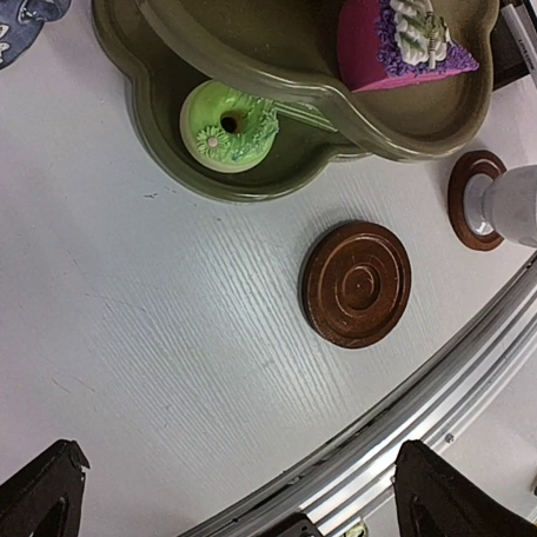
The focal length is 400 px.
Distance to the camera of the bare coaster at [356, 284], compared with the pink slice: farther.
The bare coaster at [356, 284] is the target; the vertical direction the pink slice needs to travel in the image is down.
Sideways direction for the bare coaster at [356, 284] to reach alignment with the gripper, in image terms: left.
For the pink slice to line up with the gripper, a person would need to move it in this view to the left.
